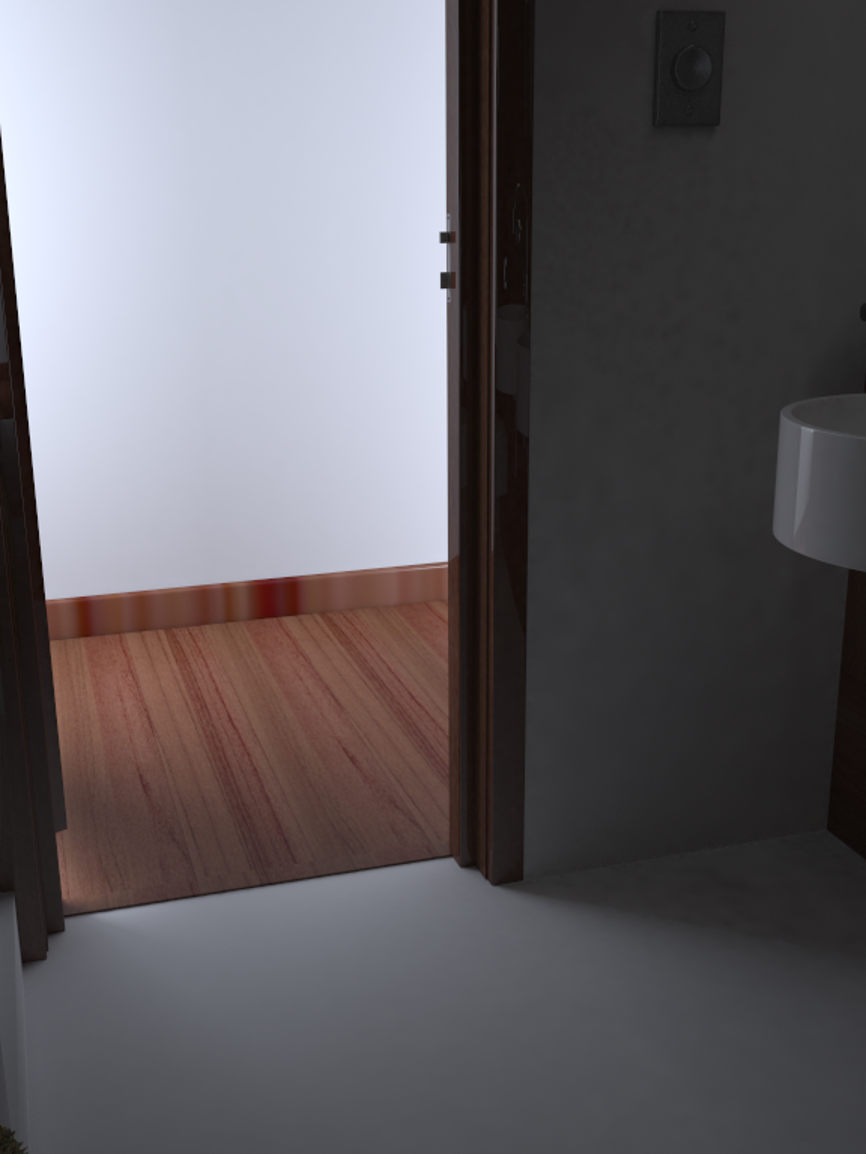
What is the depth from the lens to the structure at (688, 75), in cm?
200.5
